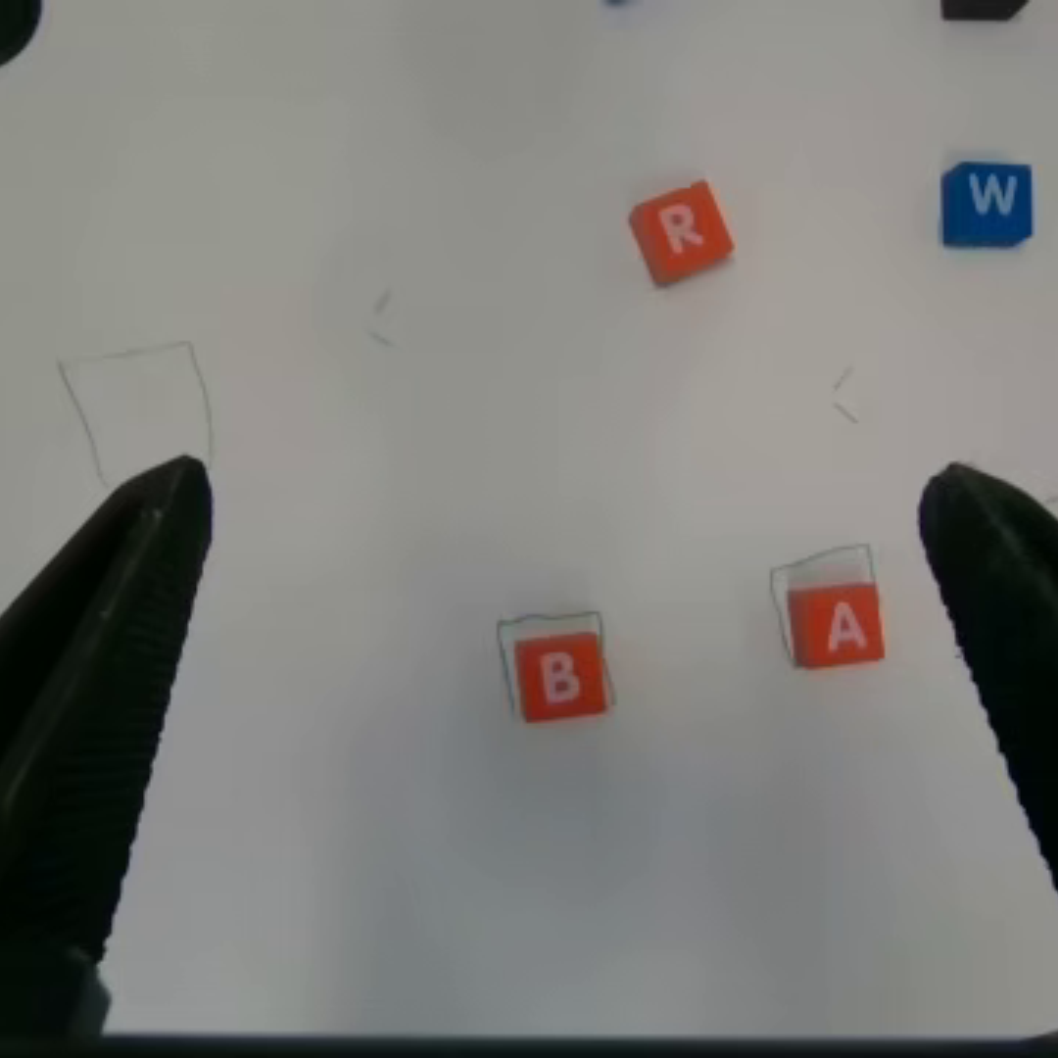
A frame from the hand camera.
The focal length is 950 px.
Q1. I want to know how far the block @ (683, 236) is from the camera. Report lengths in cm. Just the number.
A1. 35.9

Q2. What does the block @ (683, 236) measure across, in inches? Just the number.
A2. 1.3

